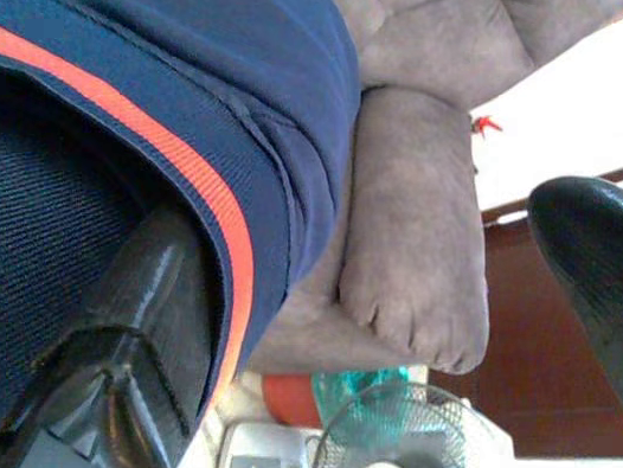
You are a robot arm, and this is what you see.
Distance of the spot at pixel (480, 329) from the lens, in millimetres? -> 750
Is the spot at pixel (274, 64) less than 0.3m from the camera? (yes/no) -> Yes.
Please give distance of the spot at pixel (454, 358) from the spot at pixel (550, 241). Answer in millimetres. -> 682
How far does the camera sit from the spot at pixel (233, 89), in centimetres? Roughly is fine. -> 12
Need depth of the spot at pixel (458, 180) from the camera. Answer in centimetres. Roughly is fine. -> 86
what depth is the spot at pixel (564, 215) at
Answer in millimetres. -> 89
